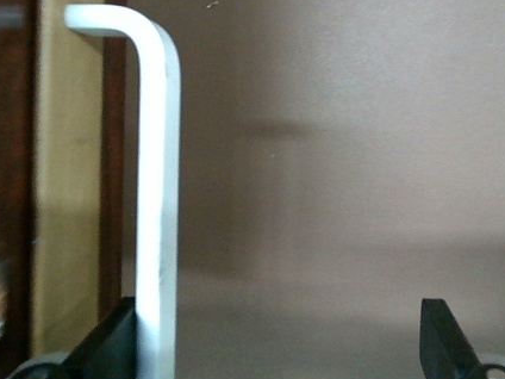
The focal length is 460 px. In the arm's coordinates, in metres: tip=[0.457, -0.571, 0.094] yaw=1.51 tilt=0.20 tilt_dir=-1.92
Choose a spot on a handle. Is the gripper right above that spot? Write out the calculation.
Handle: pixel (156, 213)
Going straight down, the gripper lands at: (332, 236)
Gap right in the picture ≈ -0.029 m
Gap up in the picture ≈ 0.041 m
Picture right, in the arm's axes = (cos(yaw), sin(yaw)) = (cos(1.51), sin(1.51)) = (0.061, 0.998)
Picture up, in the arm's axes = (-sin(yaw), cos(yaw)) = (-0.998, 0.061)
Move = gap right × picture right + gap up × picture up = -0.029 × (0.061, 0.998) + 0.041 × (-0.998, 0.061) = (-0.043, -0.026) m
Goal = tip + move = (0.457, -0.571) + (-0.043, -0.026) = (0.414, -0.597) m
Length of the move = √((-0.043)² + (-0.026)²) = 0.050 m
Lined up (within 0.02 m)? 0.050 ≥ 0.02, so no
